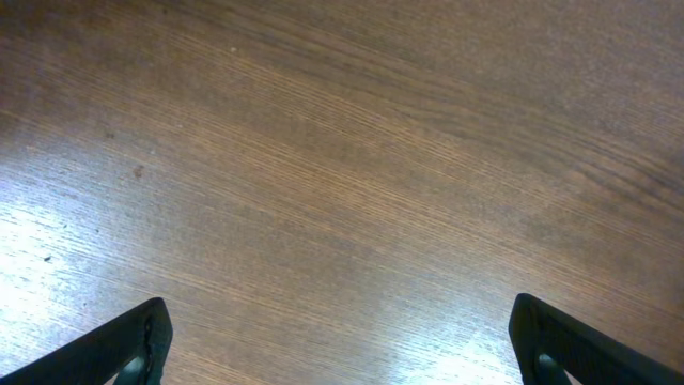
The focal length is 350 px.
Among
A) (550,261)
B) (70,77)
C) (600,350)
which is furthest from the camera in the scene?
(550,261)

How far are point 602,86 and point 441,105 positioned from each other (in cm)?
12.6

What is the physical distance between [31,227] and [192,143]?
13.1 centimetres

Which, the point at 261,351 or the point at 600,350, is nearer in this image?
the point at 600,350

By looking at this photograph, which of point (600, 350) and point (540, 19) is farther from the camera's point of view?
point (540, 19)

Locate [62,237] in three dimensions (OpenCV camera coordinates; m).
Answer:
(-0.204, 0.032, 0.249)

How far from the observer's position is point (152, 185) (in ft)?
0.817

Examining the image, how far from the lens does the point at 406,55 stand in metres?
0.251

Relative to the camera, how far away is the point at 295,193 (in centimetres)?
25.6

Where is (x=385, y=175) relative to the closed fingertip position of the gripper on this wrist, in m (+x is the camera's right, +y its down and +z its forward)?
(0.032, -0.047, 0.163)

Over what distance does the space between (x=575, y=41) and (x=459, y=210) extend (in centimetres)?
15.3

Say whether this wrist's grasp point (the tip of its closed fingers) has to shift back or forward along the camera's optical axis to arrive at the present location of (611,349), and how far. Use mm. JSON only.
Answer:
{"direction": "back", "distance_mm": 29}

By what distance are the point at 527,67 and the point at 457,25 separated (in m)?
0.061

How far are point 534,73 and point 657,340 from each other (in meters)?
0.243

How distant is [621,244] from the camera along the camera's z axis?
275mm

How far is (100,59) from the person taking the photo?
23.9 centimetres

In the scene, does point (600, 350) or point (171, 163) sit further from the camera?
point (171, 163)

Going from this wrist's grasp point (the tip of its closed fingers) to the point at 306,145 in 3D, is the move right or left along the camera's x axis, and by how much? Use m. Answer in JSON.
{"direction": "left", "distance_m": 0.026}

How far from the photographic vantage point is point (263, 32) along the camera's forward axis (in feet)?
0.798

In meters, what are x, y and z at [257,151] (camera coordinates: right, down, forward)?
(-0.062, -0.030, 0.251)

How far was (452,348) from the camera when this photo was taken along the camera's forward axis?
27.5 centimetres

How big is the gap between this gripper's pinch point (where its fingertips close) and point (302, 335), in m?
0.190

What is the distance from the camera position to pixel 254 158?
252 mm

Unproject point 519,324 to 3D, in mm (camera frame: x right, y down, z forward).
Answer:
(46, 34, 90)

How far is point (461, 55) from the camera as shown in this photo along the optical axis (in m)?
0.253

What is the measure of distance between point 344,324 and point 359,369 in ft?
0.129

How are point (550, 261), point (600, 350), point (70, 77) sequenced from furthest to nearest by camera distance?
1. point (550, 261)
2. point (70, 77)
3. point (600, 350)
